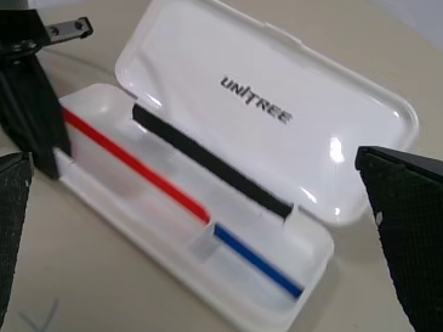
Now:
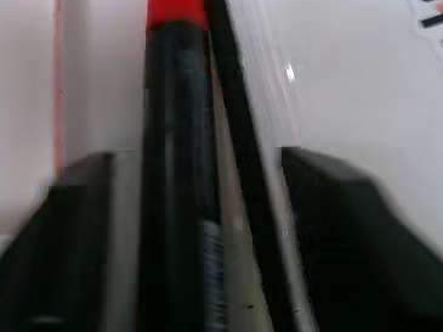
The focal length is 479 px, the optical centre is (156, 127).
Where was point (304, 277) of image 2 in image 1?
on the gripper
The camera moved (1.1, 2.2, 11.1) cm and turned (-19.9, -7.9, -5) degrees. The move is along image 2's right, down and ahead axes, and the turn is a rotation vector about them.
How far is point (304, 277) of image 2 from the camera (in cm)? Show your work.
In image 1: it moves with the camera, so can't triangulate
Depth by eye ≈ 9.0 cm
